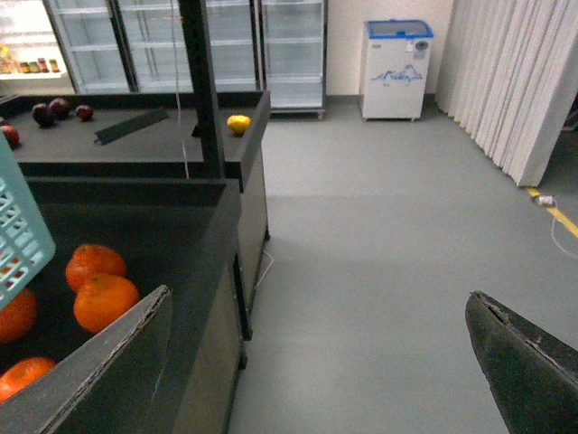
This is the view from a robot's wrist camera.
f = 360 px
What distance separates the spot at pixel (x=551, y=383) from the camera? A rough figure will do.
Roughly 7 centimetres.
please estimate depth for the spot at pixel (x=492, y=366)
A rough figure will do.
Roughly 9 centimetres.
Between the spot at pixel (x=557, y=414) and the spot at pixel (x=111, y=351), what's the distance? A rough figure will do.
Roughly 9 centimetres.
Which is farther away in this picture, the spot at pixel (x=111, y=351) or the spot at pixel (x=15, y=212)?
The spot at pixel (x=15, y=212).
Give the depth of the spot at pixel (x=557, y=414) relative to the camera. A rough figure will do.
Roughly 7 centimetres.
